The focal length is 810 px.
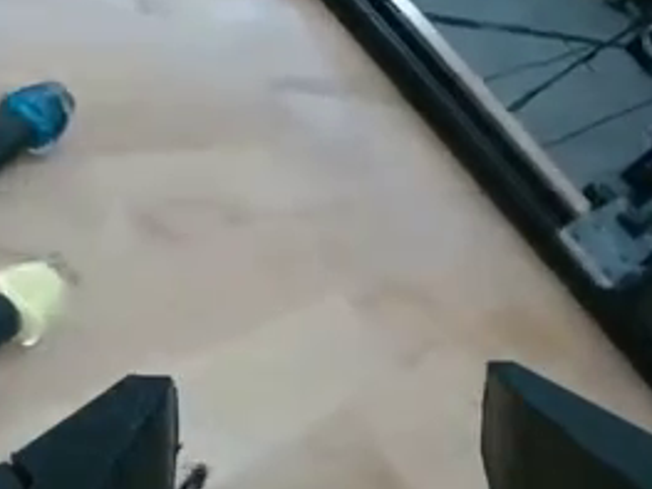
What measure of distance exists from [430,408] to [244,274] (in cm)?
10.6

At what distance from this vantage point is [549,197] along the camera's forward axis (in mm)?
609

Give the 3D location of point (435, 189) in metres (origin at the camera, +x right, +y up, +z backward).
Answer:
(0.069, 0.035, -0.533)

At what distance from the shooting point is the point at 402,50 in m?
0.610

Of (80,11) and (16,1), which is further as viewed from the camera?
(80,11)

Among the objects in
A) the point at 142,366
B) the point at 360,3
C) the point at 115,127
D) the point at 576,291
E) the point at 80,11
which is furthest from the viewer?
the point at 360,3

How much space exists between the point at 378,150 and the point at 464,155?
0.329 ft

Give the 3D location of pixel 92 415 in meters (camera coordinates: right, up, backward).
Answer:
(-0.025, -0.018, -0.084)

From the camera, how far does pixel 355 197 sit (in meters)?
0.454

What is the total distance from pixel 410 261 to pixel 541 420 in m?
0.359

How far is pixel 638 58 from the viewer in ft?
3.972

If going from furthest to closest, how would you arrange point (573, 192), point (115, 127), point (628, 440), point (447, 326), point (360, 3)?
point (573, 192), point (360, 3), point (447, 326), point (115, 127), point (628, 440)

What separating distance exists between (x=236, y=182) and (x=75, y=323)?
0.453 feet

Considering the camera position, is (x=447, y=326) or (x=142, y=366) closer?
(x=142, y=366)

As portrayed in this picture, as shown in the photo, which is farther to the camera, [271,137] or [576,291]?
[576,291]

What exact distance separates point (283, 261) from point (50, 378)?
0.471 feet

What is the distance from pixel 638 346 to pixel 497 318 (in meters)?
0.135

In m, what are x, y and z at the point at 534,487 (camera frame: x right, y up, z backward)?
(0.023, -0.027, -0.090)

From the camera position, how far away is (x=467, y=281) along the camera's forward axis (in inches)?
18.76

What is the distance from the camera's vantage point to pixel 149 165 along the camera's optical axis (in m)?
0.352

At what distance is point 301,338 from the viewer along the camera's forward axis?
34.1cm

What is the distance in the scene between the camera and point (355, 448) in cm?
32.0

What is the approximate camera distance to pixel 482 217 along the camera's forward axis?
55.4 centimetres
